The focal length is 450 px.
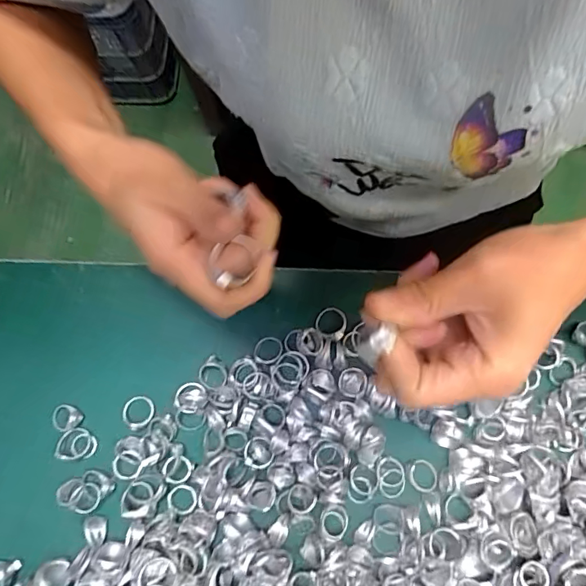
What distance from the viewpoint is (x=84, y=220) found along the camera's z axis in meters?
1.197

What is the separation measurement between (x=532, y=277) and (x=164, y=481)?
30.0 centimetres

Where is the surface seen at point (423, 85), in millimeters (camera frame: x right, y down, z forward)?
(64, -100, 221)

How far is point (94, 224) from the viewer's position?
1207mm

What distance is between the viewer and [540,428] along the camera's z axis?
1.071 ft

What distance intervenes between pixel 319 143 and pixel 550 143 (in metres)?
0.123

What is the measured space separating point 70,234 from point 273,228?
1.066 metres

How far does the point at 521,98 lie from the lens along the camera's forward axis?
0.679 feet

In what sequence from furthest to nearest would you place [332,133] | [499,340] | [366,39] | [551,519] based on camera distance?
1. [551,519]
2. [332,133]
3. [366,39]
4. [499,340]

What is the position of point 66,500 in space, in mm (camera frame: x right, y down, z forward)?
(-172, 159, 351)

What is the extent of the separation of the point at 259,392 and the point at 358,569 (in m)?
0.152

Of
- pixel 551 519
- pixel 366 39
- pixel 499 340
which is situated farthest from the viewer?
pixel 551 519

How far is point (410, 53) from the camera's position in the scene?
0.216 metres

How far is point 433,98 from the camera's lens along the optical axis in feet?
0.732

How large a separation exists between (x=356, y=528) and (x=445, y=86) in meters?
0.306

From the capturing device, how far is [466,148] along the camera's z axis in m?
0.233

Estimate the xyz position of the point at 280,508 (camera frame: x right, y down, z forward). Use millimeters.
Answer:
(-9, 169, 343)

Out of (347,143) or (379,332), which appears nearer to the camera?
(379,332)

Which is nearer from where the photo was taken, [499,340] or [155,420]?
[499,340]

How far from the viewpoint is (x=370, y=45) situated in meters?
0.217

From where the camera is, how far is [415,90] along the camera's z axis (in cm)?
22.3

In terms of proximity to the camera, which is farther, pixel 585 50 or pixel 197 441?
pixel 197 441

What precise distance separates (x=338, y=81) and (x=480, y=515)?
309mm
